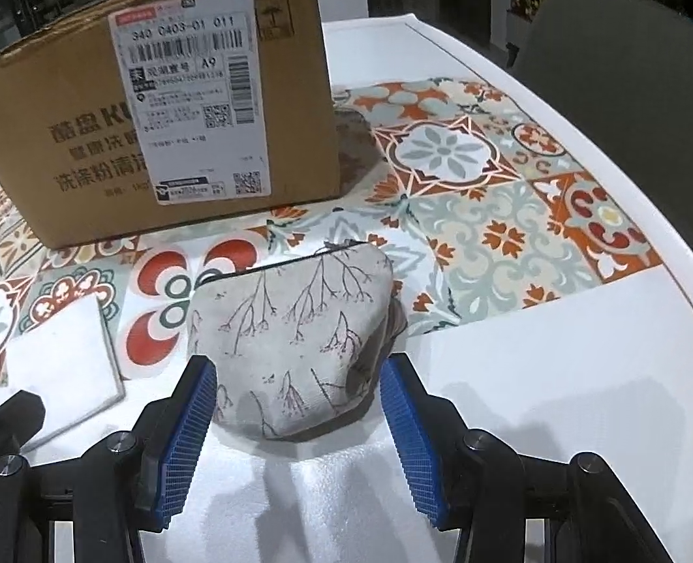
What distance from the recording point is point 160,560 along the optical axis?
0.12m

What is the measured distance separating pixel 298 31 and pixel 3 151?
0.20 metres

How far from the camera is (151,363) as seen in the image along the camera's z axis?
18.5 centimetres

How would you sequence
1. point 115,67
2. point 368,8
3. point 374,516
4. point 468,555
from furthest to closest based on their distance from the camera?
point 368,8
point 115,67
point 374,516
point 468,555

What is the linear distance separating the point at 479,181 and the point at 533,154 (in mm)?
66

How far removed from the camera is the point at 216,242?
9.48 inches

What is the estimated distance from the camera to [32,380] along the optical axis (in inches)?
6.85

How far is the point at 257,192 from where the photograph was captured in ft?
0.79

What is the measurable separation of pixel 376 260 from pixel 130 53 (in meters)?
0.16

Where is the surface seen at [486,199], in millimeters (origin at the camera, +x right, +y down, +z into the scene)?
(92, -51, 248)

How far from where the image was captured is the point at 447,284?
0.21m

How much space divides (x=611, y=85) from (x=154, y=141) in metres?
0.42

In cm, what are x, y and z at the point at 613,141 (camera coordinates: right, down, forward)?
(26.9, -13.0, 31.6)

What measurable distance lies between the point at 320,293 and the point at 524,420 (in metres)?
0.11

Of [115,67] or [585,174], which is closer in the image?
[115,67]

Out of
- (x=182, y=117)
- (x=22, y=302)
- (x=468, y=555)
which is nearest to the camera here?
(x=468, y=555)

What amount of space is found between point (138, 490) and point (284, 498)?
0.301 feet

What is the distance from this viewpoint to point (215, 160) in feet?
0.71

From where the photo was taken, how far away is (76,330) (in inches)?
7.71

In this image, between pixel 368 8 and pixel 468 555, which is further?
pixel 368 8

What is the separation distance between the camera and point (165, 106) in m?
0.18

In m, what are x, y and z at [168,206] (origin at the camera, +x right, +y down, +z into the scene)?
(-0.113, -0.047, 0.236)

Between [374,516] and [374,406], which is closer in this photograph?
[374,516]
